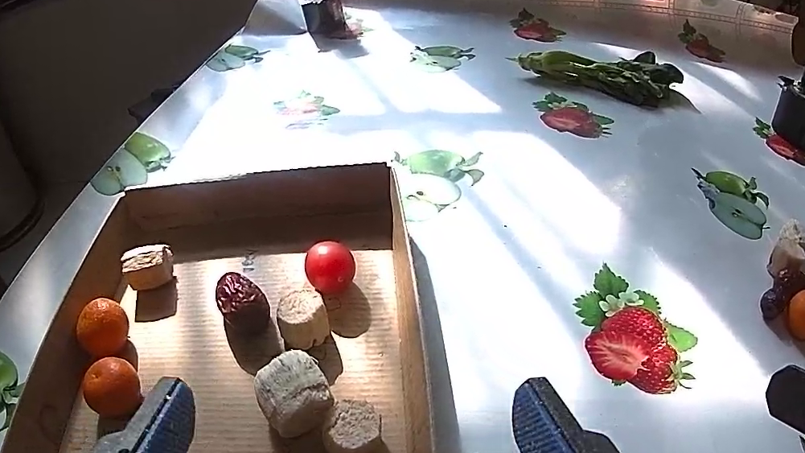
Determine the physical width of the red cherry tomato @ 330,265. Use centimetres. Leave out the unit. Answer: 2.9
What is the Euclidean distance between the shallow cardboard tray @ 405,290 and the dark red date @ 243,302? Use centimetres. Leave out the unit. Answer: 8.8
